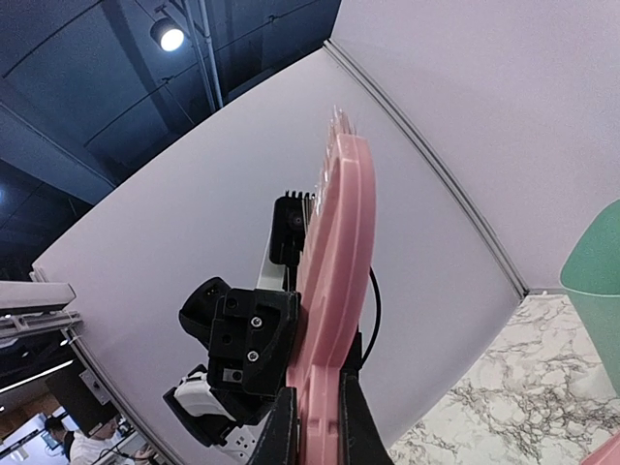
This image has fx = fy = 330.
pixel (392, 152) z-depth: 0.869 m
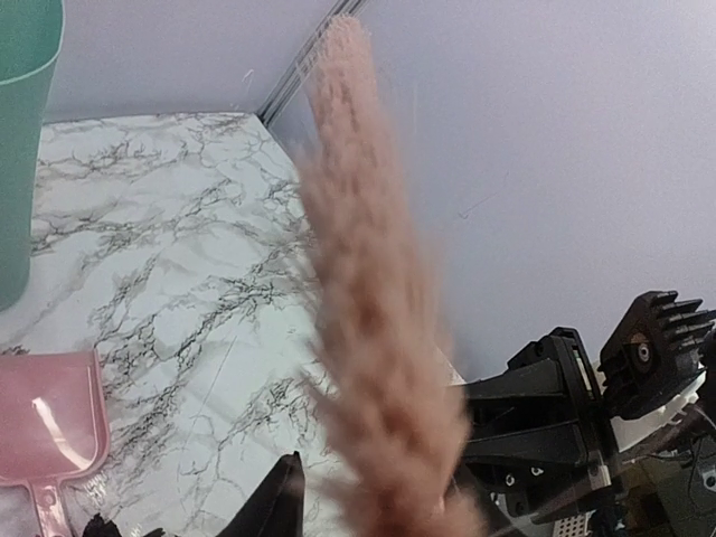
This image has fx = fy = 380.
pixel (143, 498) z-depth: 0.261 m
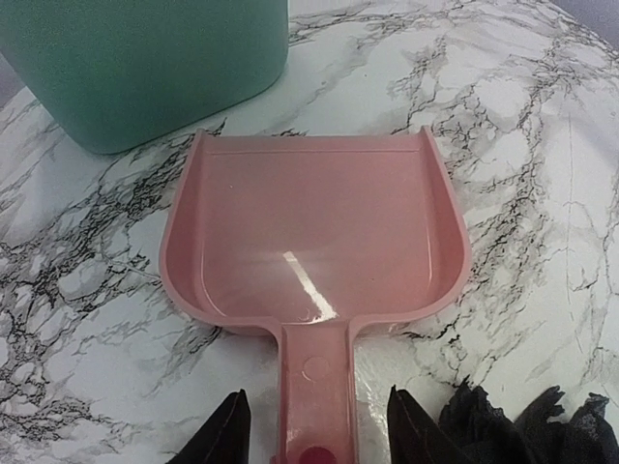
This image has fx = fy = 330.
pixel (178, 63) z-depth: 0.160 m
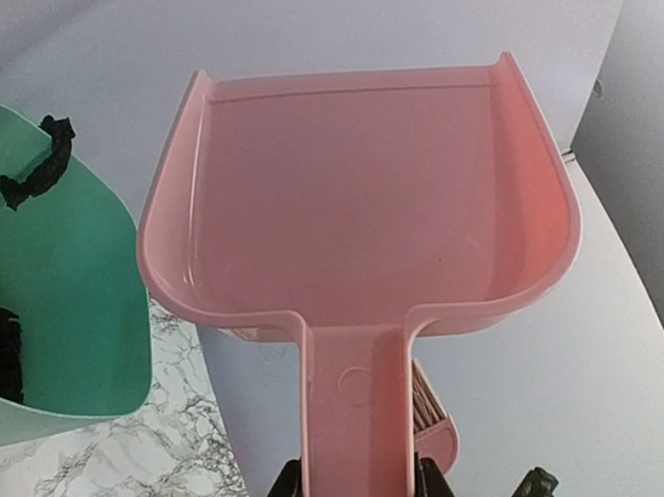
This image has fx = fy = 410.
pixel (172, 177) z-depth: 0.138 m
